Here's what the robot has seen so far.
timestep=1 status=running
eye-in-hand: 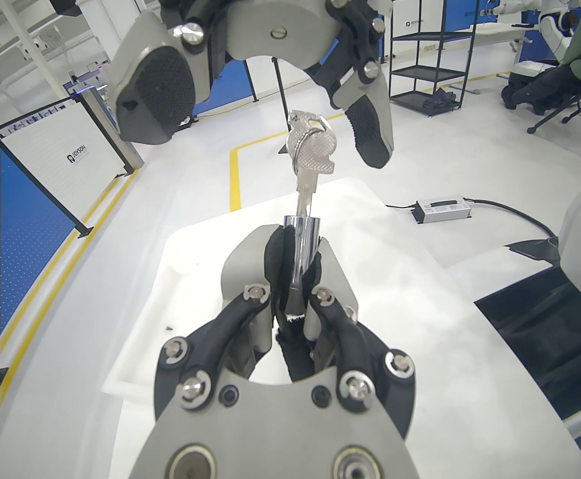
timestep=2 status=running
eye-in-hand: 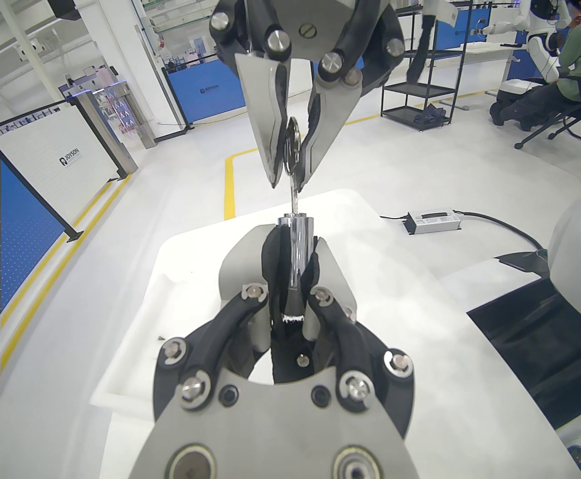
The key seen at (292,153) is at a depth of 0.10m.
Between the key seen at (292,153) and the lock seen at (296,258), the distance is 0.05m.
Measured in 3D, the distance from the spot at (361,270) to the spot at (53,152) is 3.25m.
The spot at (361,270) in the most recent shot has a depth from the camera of 0.43m.
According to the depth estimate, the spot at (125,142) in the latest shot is 4.29m from the camera.
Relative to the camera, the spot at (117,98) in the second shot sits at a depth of 3.64m.
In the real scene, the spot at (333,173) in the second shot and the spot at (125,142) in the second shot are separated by 4.51m, point to point.
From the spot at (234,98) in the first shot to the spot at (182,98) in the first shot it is 5.24m.
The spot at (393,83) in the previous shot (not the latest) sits 3.14m from the camera.
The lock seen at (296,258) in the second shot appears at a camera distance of 0.10m.
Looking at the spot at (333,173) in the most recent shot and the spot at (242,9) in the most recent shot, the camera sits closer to the spot at (242,9) in the most recent shot.
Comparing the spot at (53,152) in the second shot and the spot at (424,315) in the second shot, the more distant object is the spot at (53,152) in the second shot.
